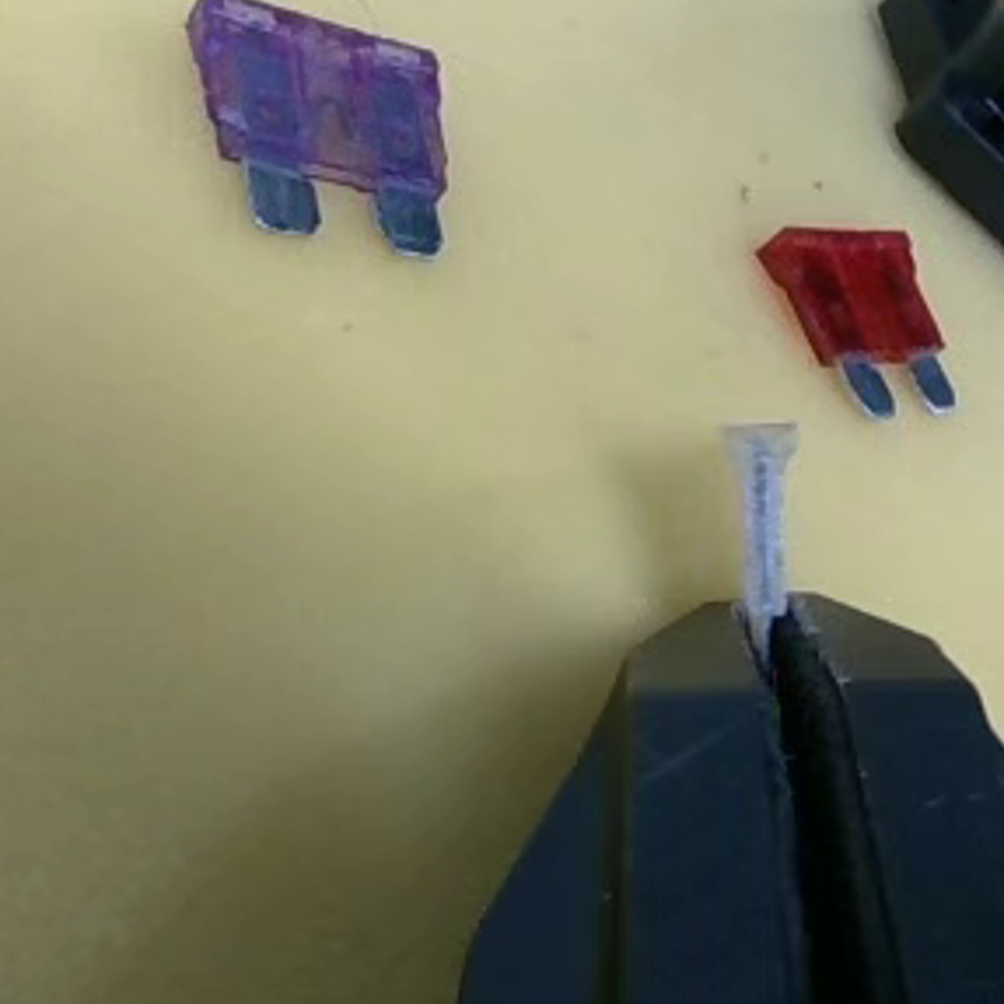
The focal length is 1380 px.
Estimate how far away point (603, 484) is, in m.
0.10
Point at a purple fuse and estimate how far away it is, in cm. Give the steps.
Location: (309, 96)
Edges: (207, 103), (441, 144)
Span in pixels = sqrt((441 - 207)**2 + (144 - 103)**2) = 238 px
True span ~ 1.9 cm
Distance = focal length * true span / span in pixels = 1380 * 1.9 / 238 = 11.0 cm
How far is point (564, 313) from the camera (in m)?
0.11
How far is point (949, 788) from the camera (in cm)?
7.0
